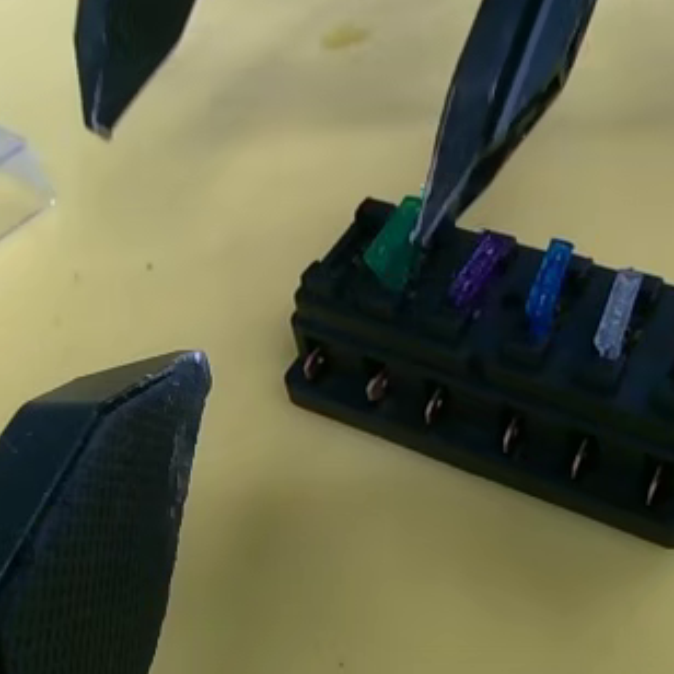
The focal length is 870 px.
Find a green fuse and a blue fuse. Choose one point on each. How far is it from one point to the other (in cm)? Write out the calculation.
Green fuse: at (388, 257), depth: about 17.6 cm
Blue fuse: at (543, 296), depth: about 16.4 cm
Offset across the image: about 3.1 cm
Depth offset = 17.6 - 16.4 = 1.2 cm
Distance = sqrt(offset across the image^2 + depth offset^2) = sqrt(3.1^2 + 1.2^2) = 3.3 cm
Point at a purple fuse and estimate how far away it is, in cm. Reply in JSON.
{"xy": [495, 246], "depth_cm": 17.8}
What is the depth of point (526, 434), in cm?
17.1
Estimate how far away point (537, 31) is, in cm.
15.8
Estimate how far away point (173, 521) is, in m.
0.091
